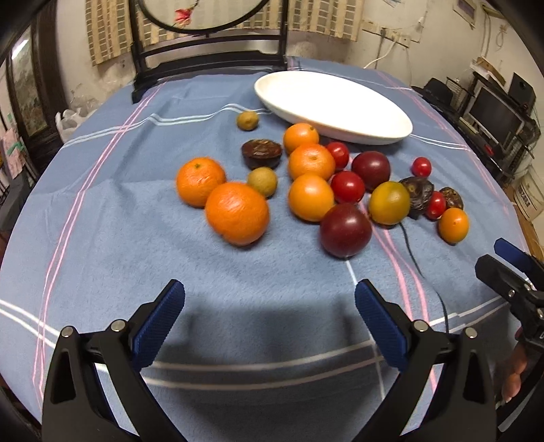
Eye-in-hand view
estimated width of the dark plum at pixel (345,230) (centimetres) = 3.8
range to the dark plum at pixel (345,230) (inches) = 5.2
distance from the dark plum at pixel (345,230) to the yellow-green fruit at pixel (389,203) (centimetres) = 5.9
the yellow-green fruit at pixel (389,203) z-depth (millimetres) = 153
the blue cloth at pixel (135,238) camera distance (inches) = 6.0
